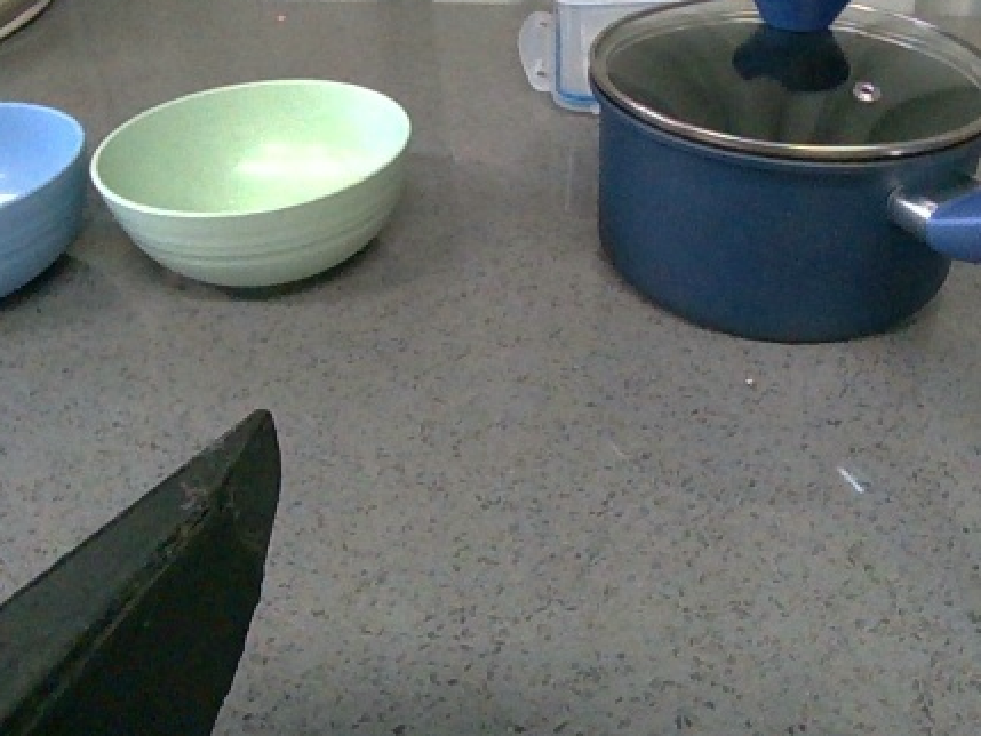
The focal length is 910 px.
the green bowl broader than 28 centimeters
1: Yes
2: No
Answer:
2
